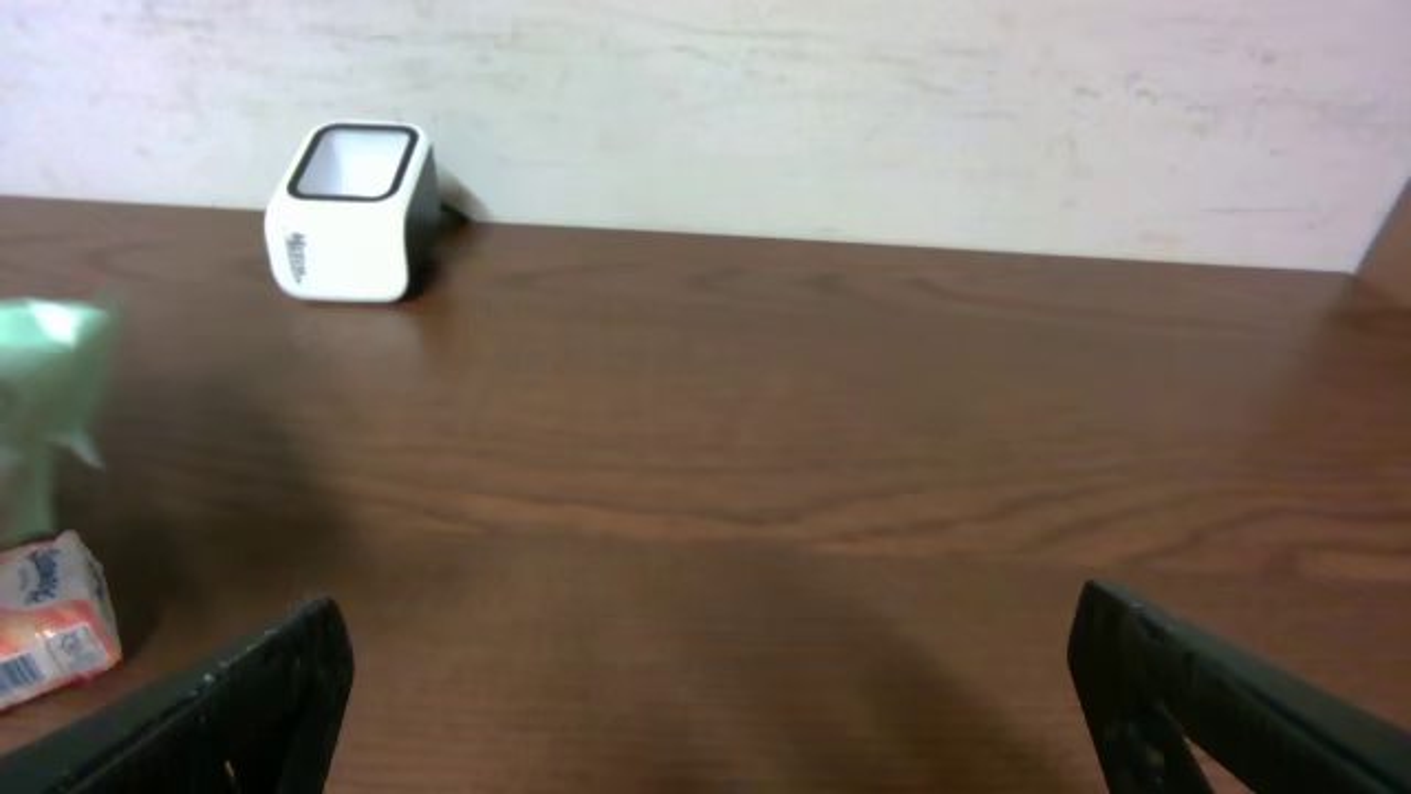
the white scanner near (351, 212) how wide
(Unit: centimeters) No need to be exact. Roughly 11 cm
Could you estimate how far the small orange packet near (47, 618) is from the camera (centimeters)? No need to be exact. Roughly 24 cm
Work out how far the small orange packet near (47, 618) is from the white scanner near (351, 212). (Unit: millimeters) Roughly 273 mm
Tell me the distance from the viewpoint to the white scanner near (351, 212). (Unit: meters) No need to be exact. Roughly 0.44 m
